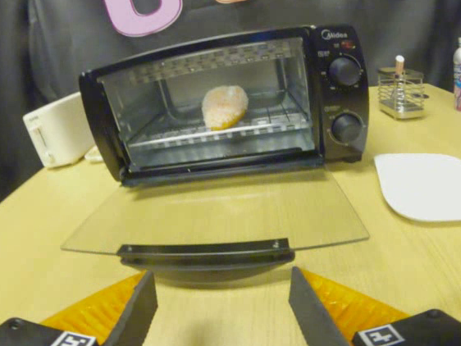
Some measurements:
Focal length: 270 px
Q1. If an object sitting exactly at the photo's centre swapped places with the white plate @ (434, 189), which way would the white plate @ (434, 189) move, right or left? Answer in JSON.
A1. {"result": "left"}

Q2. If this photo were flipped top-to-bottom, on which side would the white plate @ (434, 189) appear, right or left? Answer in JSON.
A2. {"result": "right"}

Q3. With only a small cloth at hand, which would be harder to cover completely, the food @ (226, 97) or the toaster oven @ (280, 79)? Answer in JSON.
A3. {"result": "the toaster oven"}

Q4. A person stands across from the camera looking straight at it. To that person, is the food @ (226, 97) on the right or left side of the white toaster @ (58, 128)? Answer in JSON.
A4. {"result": "left"}

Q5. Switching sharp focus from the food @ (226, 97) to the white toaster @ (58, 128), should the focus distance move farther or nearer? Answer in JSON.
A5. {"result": "farther"}

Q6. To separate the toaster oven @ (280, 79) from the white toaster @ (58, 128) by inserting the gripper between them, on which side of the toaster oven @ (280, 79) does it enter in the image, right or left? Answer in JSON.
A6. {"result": "left"}

